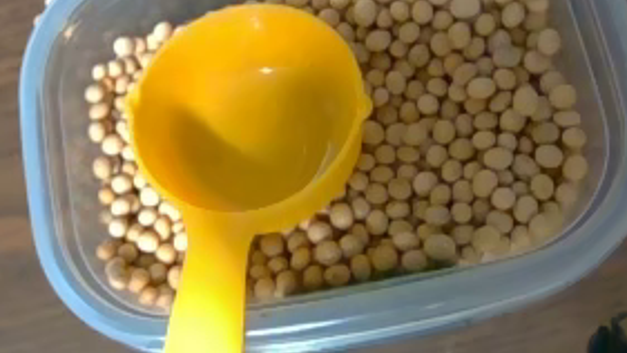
which is nearer, the point at (16,16) or the scoop @ (246,117) Answer: I'd say the scoop @ (246,117).
How far apart, point to point, are the point at (197,94) and the scoop @ (246,117)? Answer: Roughly 1.6 centimetres in a straight line.
Looking at this photo, what's the depth of the point at (375,146)? Answer: Estimated at 21.5 centimetres.
Find the distance between the point at (97,123) and the camera. Answer: The camera is 21.3 centimetres from the point at (97,123).
